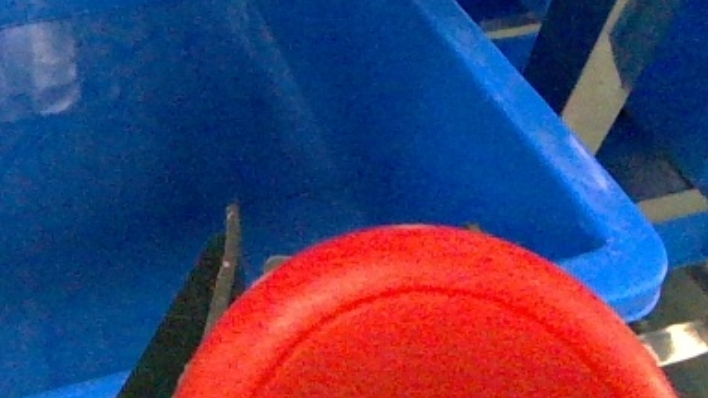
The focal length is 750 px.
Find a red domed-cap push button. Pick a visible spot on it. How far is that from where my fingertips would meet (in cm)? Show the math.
Where the fingertips would meet: pixel (345, 262), depth ≈ 10.0 cm
Red domed-cap push button: pixel (432, 378), depth ≈ 5.8 cm
Forward = object depth − fingertip depth = 5.8 − 10.0 = -4.2 cm
Right of the fingertips ≈ 0.3 cm
Down from the fingertips ≈ 0.0 cm
Straight-line distance = √(forward² + right² + down²) = √((-4.2)² + 0.3² + 0.0²) = 4.2 cm
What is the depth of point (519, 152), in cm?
26.4
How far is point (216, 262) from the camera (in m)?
0.087
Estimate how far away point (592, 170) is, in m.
0.244
